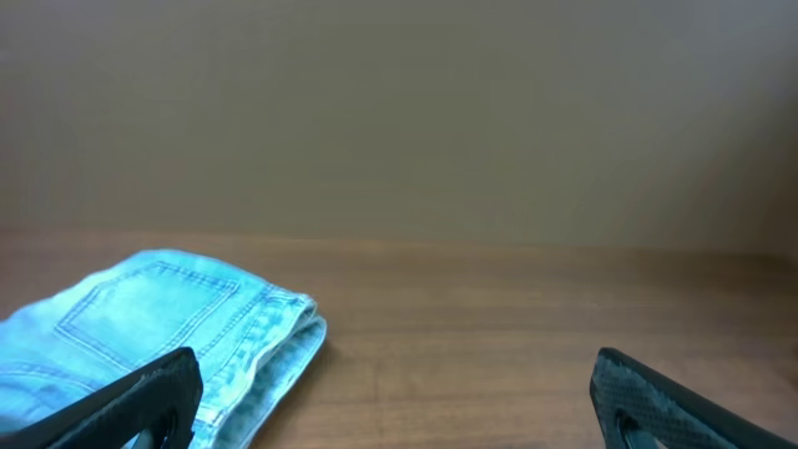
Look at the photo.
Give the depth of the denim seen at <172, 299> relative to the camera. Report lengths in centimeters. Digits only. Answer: 40.9
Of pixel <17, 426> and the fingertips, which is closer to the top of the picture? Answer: the fingertips
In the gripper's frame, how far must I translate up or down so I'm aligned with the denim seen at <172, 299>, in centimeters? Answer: down: 17.6
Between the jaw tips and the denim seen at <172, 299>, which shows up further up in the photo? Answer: the denim seen at <172, 299>
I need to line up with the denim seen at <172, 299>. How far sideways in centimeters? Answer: left: 23.1
